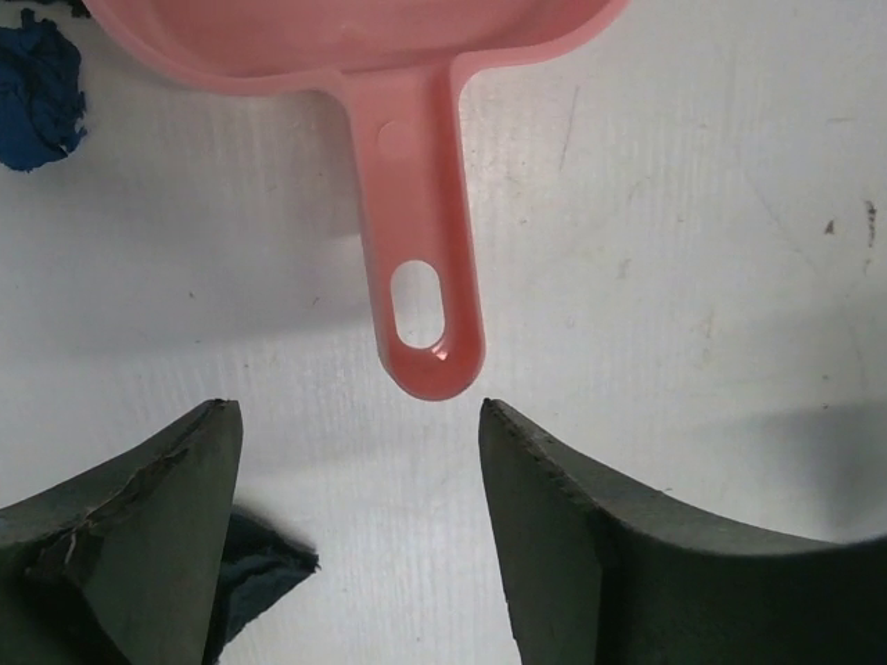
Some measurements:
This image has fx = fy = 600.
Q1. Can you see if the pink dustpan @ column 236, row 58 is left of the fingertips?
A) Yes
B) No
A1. A

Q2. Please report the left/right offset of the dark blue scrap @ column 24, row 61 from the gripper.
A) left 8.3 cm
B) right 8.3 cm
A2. A

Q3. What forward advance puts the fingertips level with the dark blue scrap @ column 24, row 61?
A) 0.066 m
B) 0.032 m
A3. A

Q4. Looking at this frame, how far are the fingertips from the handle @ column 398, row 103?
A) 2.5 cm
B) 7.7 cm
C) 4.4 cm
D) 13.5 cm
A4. B

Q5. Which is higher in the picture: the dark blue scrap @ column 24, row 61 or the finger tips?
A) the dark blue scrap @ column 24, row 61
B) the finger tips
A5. A

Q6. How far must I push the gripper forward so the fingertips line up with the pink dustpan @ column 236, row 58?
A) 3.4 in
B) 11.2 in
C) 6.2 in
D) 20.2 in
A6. A

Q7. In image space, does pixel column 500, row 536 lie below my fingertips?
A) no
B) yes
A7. B

